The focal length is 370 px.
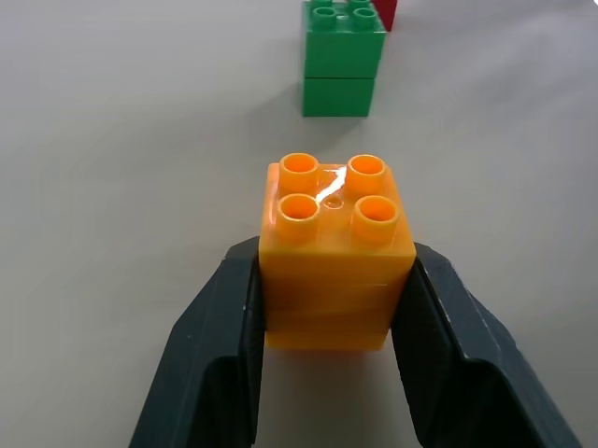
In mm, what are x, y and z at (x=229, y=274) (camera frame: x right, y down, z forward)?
(-14, 10, 73)

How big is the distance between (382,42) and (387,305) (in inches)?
4.93

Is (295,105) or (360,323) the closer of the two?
(360,323)

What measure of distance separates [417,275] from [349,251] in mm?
14

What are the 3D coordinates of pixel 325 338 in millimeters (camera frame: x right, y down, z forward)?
(6, 28, 91)

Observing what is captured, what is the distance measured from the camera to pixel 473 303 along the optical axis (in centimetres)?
6.5

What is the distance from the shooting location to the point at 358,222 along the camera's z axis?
7.4 cm

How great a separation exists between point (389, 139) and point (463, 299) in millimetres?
125

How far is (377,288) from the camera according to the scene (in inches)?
3.13

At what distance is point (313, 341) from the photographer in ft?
0.30

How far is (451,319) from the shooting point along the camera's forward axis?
63 millimetres

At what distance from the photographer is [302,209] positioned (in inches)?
3.13

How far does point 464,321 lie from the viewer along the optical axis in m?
0.06

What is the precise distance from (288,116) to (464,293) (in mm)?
141

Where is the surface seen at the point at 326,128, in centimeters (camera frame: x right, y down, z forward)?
(1.3, -4.8, 18.0)

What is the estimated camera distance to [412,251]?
74mm

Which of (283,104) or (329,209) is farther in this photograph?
(283,104)

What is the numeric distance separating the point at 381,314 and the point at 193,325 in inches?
1.70

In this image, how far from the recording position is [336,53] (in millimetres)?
162

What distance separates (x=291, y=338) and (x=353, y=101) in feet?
0.42

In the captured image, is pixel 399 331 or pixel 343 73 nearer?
pixel 399 331
